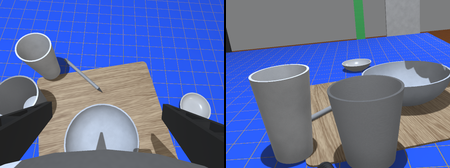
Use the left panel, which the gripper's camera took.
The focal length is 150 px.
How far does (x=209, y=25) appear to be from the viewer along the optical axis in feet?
1.681

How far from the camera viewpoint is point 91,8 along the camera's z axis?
20.12 inches

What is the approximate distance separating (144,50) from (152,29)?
8.9 cm

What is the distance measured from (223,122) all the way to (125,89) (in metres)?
0.274

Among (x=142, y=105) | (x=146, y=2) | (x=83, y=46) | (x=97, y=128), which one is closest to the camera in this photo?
(x=97, y=128)

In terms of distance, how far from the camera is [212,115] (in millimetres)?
392

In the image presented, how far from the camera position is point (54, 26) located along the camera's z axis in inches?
18.65

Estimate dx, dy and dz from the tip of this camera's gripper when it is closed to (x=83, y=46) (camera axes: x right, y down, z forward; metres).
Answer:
(-0.084, -0.138, 0.320)

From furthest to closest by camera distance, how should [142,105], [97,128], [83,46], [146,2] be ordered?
[146,2]
[83,46]
[142,105]
[97,128]

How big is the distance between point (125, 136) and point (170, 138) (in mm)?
116

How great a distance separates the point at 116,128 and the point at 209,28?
46.8 cm

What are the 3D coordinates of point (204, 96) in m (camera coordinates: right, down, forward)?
(0.258, 0.034, 0.412)

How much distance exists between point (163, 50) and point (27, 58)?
0.382 meters

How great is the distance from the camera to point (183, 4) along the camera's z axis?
544mm

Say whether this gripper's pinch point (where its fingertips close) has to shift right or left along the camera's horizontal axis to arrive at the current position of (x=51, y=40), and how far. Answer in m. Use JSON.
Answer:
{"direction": "left", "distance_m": 0.183}

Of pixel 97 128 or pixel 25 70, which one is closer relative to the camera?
pixel 97 128

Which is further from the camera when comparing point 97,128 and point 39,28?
point 39,28

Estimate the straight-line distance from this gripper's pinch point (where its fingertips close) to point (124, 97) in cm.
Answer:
26.7

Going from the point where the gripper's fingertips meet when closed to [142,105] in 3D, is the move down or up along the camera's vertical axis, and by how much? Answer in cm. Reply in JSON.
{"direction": "down", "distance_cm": 3.4}

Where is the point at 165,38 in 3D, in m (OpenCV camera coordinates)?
(0.176, -0.150, 0.481)

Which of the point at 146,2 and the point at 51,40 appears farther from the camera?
the point at 146,2

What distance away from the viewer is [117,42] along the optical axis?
0.464 meters

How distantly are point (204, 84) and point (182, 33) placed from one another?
0.620 feet

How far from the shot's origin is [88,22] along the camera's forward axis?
0.487 m

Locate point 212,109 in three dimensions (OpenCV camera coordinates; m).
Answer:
(0.272, 0.071, 0.398)

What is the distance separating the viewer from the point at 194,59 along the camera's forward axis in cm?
45.6

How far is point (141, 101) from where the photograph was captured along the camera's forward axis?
1.290 ft
